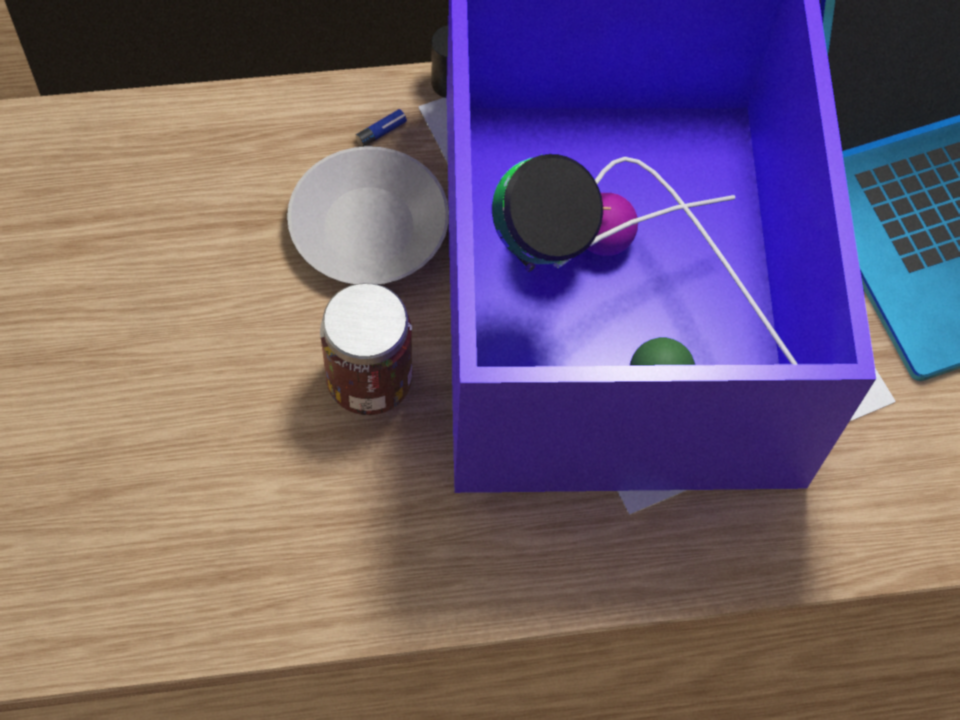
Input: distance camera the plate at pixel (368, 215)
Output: 1.40 meters.
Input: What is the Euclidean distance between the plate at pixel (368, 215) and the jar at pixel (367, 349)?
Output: 0.22 meters.
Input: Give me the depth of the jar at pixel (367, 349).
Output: 1.22 meters.
